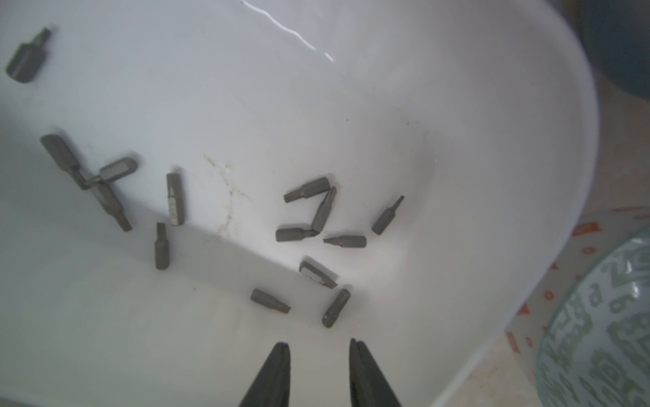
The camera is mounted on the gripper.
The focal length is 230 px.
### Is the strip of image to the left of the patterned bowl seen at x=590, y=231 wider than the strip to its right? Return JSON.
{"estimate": "yes"}

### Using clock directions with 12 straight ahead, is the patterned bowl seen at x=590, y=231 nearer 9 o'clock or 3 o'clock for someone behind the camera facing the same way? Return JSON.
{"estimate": "3 o'clock"}

